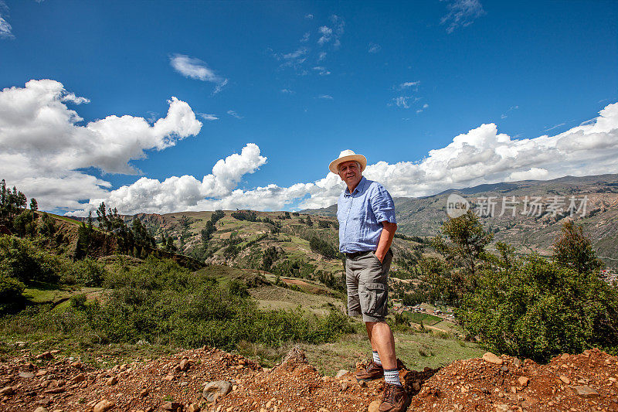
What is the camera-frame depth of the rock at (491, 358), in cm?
400.8
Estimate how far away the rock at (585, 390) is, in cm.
301.4
